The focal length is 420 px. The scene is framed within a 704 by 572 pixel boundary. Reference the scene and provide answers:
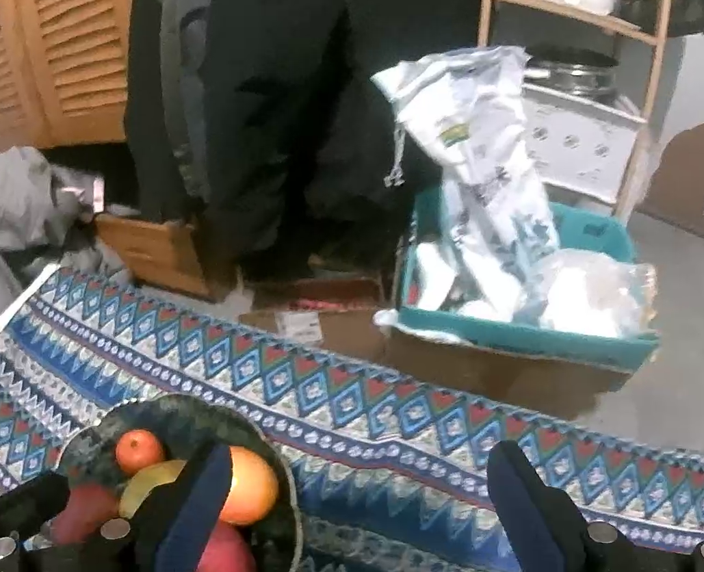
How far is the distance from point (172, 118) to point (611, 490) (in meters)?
0.70

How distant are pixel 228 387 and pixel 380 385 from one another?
15.0 cm

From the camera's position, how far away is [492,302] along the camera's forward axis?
1.699 ft

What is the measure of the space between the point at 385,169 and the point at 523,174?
0.20m

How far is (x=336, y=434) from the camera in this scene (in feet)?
1.17

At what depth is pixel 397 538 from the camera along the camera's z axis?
0.27m

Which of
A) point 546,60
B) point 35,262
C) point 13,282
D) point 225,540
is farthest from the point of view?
point 35,262

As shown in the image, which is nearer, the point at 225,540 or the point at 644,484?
the point at 225,540

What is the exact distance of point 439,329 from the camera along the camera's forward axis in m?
0.49

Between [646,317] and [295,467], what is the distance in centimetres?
43.2

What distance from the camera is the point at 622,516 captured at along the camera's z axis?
10.93 inches

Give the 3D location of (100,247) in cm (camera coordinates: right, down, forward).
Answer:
(-62.6, -11.3, 92.1)

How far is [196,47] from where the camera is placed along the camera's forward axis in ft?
1.52

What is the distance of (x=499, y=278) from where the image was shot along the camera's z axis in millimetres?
528

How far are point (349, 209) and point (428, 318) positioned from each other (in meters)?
0.23

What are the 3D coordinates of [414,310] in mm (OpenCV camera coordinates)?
(72, 27, 483)

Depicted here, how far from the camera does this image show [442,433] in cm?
33.0

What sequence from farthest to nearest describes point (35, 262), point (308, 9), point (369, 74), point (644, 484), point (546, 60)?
point (35, 262) > point (546, 60) > point (369, 74) > point (308, 9) > point (644, 484)

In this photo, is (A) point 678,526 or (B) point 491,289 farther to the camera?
(B) point 491,289

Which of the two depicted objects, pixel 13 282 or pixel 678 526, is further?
pixel 13 282

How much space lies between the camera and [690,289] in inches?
41.01

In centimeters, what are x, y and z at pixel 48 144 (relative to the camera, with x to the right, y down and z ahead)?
(-71.4, -36.2, 77.3)

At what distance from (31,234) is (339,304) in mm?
674
